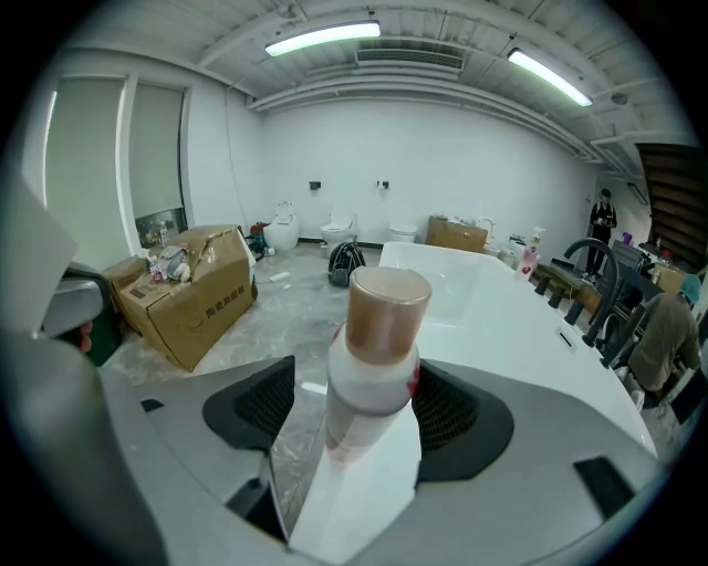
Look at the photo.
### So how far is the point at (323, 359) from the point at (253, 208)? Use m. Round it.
2.8 metres

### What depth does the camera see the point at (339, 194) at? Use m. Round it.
2.5 metres

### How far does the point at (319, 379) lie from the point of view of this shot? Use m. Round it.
0.8 metres

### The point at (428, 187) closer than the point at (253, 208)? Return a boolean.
true

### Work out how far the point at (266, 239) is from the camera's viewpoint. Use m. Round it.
2.4 metres

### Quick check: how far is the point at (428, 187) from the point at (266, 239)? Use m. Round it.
2.6 metres

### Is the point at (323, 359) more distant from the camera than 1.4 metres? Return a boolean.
false

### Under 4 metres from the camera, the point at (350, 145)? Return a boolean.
true

